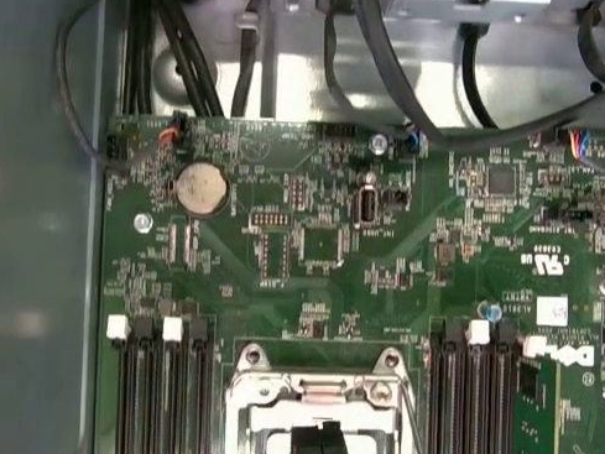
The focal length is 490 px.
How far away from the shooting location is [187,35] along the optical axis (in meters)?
0.21

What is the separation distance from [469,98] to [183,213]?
13.0 centimetres

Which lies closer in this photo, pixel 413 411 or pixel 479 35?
pixel 413 411

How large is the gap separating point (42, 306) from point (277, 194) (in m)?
0.10

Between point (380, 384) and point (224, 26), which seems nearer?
point (380, 384)

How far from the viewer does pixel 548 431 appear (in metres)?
0.17

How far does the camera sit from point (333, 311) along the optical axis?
0.651 ft

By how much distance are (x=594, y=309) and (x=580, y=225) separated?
0.04 metres

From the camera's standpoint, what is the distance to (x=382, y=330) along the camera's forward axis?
0.20 meters

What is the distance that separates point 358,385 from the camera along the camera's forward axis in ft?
0.63

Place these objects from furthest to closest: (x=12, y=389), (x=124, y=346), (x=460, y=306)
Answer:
(x=460, y=306) → (x=124, y=346) → (x=12, y=389)

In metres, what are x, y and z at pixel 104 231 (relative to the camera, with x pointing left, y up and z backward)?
(0.080, -0.002, -0.197)

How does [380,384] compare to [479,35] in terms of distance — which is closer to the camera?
[380,384]

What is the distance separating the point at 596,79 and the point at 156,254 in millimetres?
191

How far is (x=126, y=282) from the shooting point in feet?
0.64

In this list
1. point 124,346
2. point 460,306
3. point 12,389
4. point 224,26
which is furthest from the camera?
point 224,26

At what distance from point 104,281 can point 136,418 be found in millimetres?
56

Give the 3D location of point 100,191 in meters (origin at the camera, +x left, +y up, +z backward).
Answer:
(0.081, 0.014, -0.196)

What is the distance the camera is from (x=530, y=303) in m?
0.20

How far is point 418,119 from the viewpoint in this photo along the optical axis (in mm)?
169

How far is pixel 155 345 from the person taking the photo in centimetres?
18.8

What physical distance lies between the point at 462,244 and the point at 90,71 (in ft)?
0.53

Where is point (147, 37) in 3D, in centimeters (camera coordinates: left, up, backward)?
(6.8, 8.3, -21.8)
